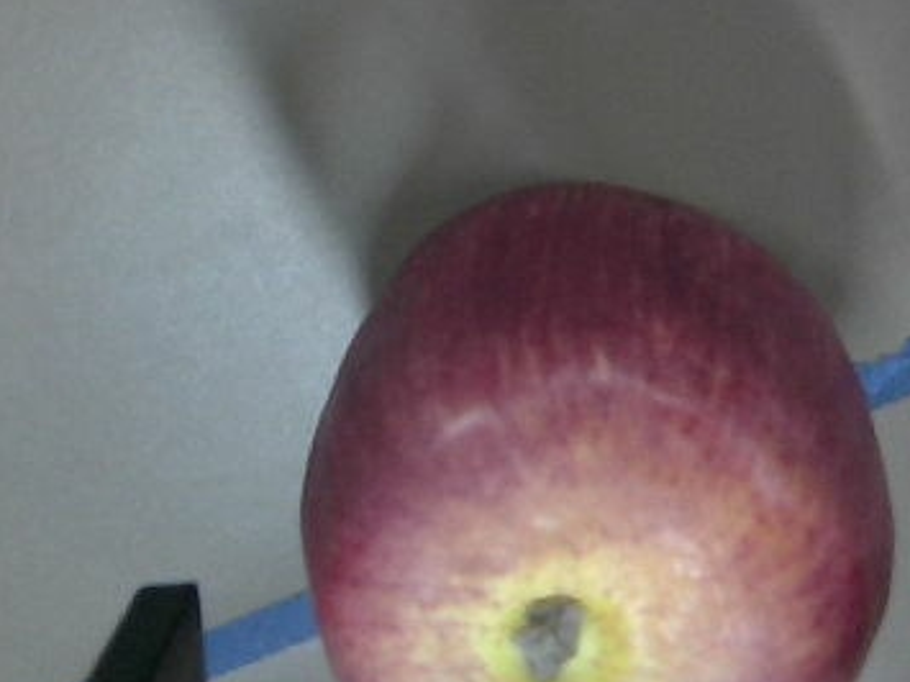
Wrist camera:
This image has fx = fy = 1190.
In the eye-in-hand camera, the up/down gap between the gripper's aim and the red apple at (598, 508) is 2.6 cm up.
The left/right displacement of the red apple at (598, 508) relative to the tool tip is 0.2 cm right.
